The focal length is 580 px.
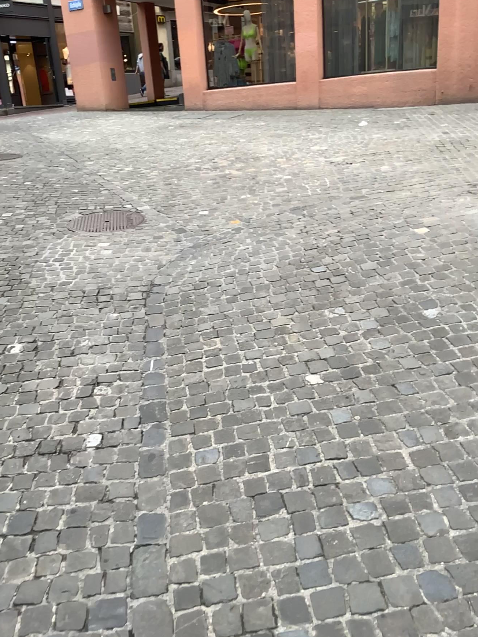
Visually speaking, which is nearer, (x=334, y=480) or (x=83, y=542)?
(x=83, y=542)

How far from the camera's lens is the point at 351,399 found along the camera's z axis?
2.53 m

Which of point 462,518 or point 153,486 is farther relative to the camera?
point 153,486

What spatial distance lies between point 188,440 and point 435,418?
1013 millimetres

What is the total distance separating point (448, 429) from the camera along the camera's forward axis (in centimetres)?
227

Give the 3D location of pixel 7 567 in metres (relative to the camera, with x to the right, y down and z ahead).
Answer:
(-0.75, 0.81, 1.88)

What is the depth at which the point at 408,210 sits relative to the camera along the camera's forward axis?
4528 mm

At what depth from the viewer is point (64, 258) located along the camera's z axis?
4.47 metres

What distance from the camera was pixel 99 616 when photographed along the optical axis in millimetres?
1706

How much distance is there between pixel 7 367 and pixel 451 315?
2348mm

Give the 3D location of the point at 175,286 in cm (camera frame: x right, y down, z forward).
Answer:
(-43, -22, 386)

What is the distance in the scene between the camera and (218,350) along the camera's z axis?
305 cm

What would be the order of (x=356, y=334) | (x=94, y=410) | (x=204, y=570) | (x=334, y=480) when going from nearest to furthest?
1. (x=204, y=570)
2. (x=334, y=480)
3. (x=94, y=410)
4. (x=356, y=334)

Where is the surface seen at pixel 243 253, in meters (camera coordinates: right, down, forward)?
(0.03, -0.48, 4.25)

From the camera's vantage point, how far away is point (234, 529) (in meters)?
1.95

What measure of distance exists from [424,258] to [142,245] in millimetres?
2202

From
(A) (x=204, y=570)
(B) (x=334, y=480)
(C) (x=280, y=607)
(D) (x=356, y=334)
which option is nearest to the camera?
(C) (x=280, y=607)

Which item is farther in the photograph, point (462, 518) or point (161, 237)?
point (161, 237)

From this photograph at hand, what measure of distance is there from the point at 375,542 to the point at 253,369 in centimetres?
117

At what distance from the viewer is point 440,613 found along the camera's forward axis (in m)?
1.60

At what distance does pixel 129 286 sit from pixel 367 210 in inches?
81.4

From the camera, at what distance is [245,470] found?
2.21 meters

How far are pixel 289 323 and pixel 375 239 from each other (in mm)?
1275
